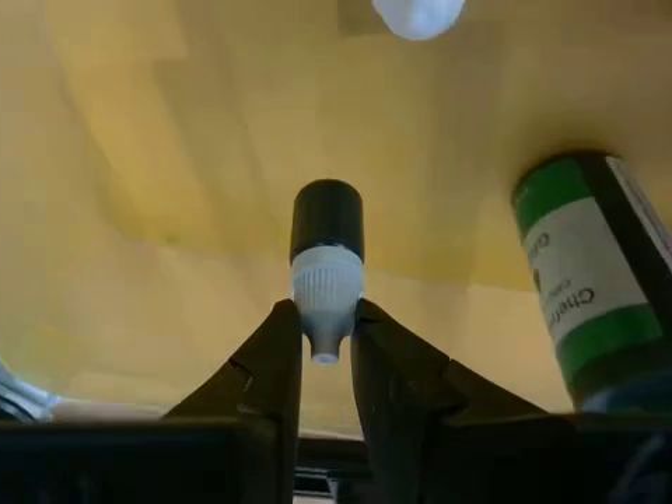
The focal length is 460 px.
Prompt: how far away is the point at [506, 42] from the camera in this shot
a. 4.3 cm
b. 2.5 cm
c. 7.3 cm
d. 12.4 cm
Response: d. 12.4 cm

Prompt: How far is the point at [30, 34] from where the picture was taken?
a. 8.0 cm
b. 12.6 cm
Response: b. 12.6 cm

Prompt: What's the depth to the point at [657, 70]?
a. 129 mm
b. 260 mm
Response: a. 129 mm

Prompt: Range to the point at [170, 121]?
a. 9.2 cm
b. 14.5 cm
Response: b. 14.5 cm

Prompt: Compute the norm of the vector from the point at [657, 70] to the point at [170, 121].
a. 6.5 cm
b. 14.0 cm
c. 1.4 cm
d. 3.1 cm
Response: b. 14.0 cm

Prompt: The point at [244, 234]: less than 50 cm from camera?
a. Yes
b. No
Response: a. Yes

